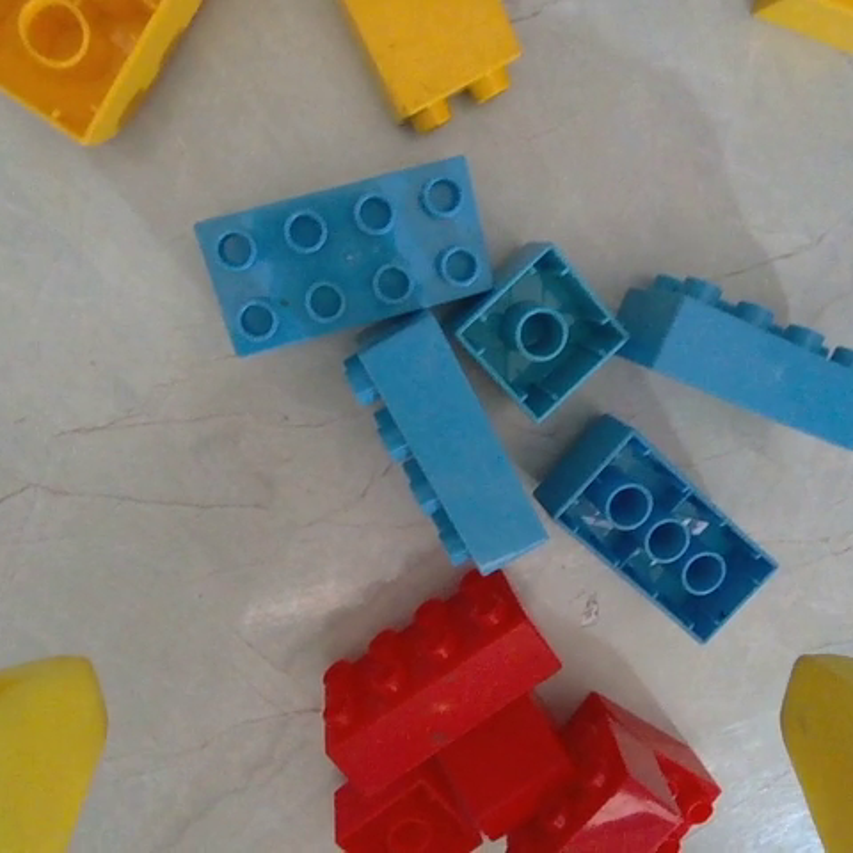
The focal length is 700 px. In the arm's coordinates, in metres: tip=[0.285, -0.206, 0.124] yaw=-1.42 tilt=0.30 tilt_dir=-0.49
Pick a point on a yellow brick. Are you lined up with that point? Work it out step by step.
Yellow brick: at (434, 48)
Spot straight below the gripper: (371, 475)
Gap right in the image ~ 0.016 m
Gap up in the image ~ 0.104 m
Image right, in the arm's axes = (cos(yaw), sin(yaw)) = (cos(-1.42), sin(-1.42)) = (0.150, -0.989)
Image up, in the arm's axes = (-sin(yaw), cos(yaw)) = (0.989, 0.150)
Move = gap right * image right + gap up * image up = 0.016 * (0.150, -0.989) + 0.104 * (0.989, 0.150) = (0.105, 0.000) m
New position = tip + move = (0.285, -0.206) + (0.105, 0.000) = (0.390, -0.206) m
Length of the move = sqrt(0.105**2 + 0.000**2) = 0.105 m
Lined up (within 0.02 m)? 0.105 >= 0.02, so no
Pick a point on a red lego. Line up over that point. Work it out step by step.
Red lego: at (434, 676)
Spot straight below the gripper: (371, 475)
Gap right in the image ~ 0.013 m
Gap up in the image ~ -0.047 m
Image right, in the arm's axes = (cos(yaw), sin(yaw)) = (cos(-1.42), sin(-1.42)) = (0.150, -0.989)
Image up, in the arm's axes = (-sin(yaw), cos(yaw)) = (0.989, 0.150)
Move = gap right * image right + gap up * image up = 0.013 * (0.150, -0.989) + (-0.047) * (0.989, 0.150) = (-0.045, -0.020) m
New position = tip + move = (0.285, -0.206) + (-0.045, -0.020) = (0.240, -0.226) m
Length of the move = sqrt((-0.045)**2 + (-0.020)**2) = 0.049 m
Lined up already (within 0.02 m)? 0.049 >= 0.02, so no
